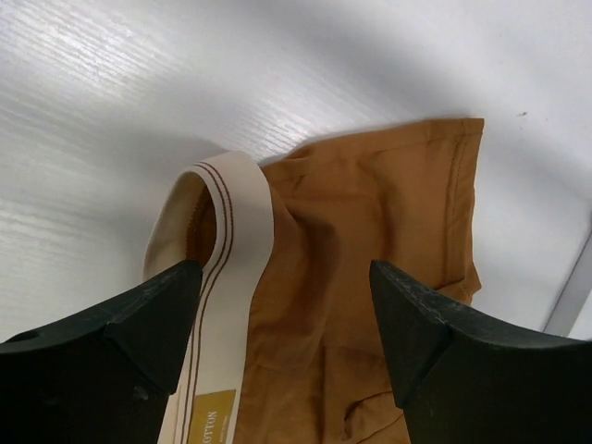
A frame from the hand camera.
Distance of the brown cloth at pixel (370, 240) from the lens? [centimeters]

About 21.5 centimeters.

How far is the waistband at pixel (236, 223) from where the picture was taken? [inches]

About 6.0 inches.

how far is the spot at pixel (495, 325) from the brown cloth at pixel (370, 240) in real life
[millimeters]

About 136 millimeters.

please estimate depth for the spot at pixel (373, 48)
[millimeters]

About 183 millimeters.

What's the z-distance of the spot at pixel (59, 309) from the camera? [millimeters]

About 167 millimeters.

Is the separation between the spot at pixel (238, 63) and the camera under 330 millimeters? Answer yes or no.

Yes.

